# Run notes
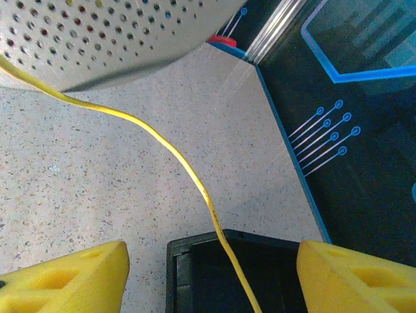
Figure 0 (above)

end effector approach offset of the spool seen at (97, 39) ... 3.5 centimetres.
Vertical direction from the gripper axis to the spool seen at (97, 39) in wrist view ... Up.
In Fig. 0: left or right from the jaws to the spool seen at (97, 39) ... Left.
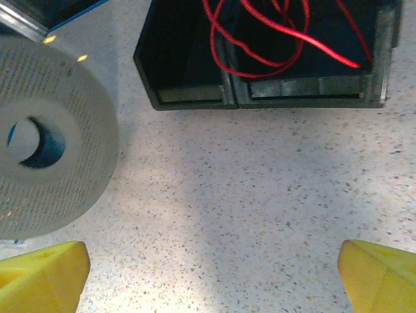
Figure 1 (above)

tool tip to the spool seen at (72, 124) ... 22.0 centimetres.
